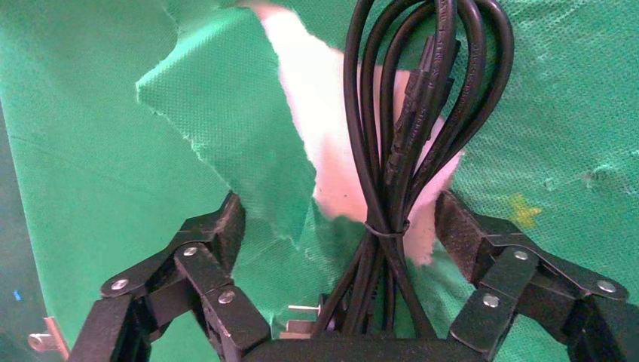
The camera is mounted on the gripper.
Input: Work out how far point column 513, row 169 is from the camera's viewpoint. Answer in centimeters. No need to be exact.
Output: 14
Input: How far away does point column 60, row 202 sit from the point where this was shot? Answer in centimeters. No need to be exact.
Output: 30
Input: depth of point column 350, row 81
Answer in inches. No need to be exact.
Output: 5
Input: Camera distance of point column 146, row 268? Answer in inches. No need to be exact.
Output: 4
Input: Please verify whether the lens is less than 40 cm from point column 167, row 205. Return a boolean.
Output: True
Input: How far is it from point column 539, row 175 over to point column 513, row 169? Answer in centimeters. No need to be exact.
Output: 1
